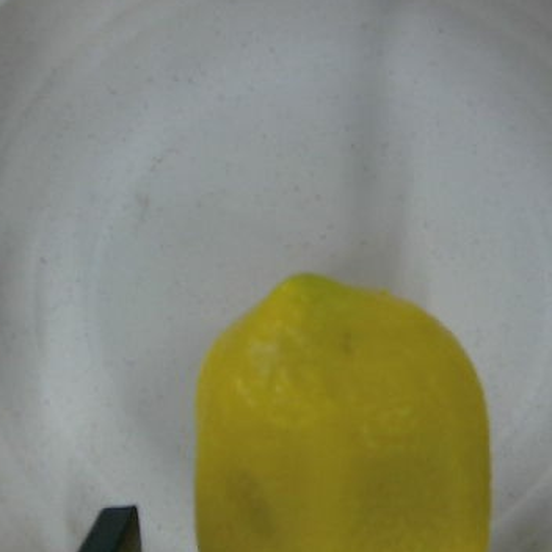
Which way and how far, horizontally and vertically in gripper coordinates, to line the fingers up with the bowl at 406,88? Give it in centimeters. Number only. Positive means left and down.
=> -1.2, -9.5
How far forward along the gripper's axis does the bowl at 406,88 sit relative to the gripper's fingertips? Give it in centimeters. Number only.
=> 2.1
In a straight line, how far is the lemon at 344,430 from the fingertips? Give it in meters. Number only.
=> 0.044
